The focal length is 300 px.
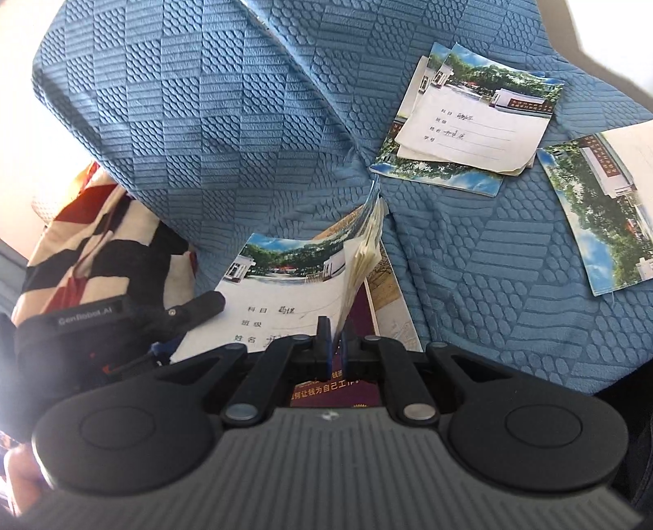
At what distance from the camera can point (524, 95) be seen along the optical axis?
0.849ft

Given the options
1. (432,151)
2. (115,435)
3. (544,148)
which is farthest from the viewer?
(432,151)

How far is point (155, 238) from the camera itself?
0.47m

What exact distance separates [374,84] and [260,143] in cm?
17.8

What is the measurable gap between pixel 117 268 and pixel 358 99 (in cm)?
42.8

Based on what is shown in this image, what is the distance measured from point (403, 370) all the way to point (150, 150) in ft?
1.56

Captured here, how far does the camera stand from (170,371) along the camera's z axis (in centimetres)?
7.1

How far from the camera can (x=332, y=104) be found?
33.4 centimetres

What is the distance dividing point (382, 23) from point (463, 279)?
308mm

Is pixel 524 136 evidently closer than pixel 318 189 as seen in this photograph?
Yes

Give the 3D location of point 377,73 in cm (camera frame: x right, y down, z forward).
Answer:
(6.3, -23.7, 32.0)

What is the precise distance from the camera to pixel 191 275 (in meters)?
0.49

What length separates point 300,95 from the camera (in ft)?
1.14

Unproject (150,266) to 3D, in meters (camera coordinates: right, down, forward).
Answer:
(-0.286, 0.004, 0.436)

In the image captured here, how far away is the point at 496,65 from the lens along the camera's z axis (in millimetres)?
284

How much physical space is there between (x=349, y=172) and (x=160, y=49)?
1.029 ft

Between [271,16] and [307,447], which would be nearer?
[307,447]

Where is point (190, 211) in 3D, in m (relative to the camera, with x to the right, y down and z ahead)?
(-0.231, -0.090, 0.476)

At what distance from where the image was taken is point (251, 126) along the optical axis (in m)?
0.38

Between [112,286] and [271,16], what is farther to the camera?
[112,286]

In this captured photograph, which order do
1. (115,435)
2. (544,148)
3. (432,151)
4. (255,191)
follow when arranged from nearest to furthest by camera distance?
(115,435), (544,148), (432,151), (255,191)

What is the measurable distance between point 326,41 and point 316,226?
229 millimetres

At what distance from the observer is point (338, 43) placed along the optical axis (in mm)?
283
